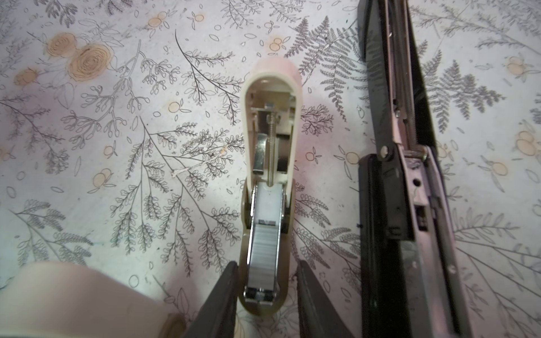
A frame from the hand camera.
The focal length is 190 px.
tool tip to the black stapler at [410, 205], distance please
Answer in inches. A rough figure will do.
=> About 3in.
